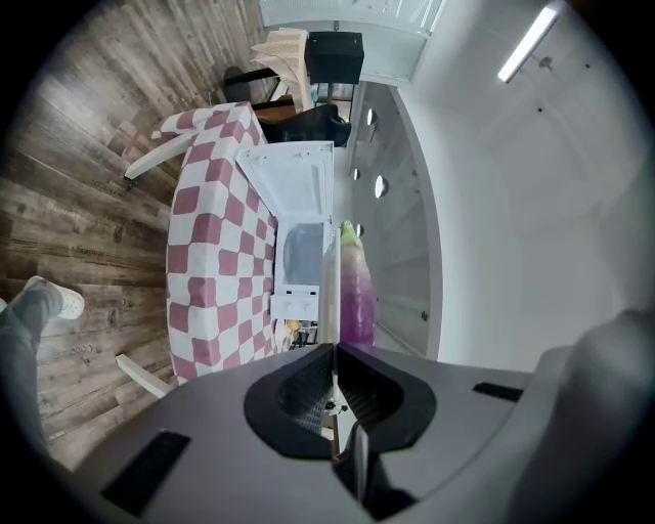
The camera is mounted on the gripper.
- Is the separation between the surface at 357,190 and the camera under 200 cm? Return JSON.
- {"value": false}
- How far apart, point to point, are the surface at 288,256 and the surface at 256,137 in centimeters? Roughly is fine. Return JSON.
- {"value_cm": 49}
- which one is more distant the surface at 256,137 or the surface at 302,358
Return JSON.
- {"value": "surface at 256,137"}
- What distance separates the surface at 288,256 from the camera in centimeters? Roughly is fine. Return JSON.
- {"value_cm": 71}
